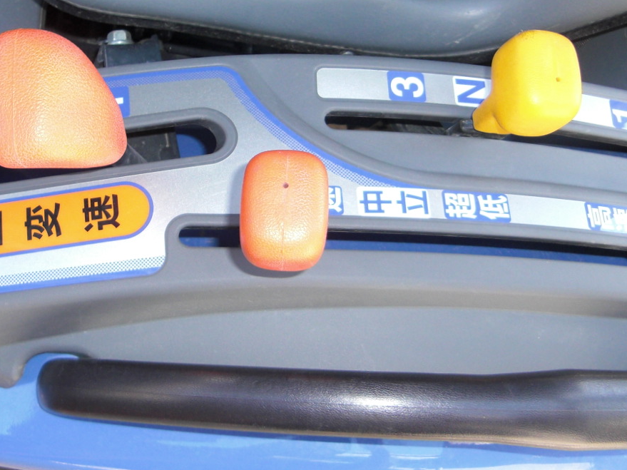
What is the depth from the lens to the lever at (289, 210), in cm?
46.0
